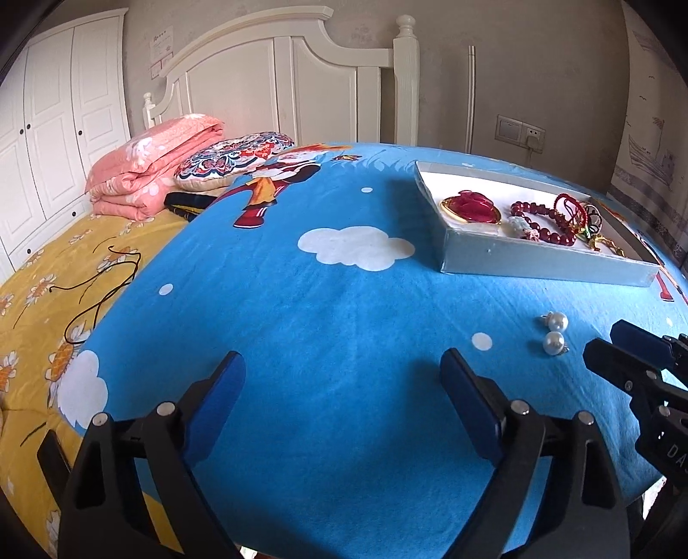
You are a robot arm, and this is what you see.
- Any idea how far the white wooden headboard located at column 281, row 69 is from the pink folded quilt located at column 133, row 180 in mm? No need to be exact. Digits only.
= 667
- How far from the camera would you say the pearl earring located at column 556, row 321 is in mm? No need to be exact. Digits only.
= 121
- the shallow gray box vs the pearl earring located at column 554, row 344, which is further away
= shallow gray box
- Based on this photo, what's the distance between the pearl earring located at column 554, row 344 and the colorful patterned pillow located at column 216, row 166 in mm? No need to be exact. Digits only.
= 716
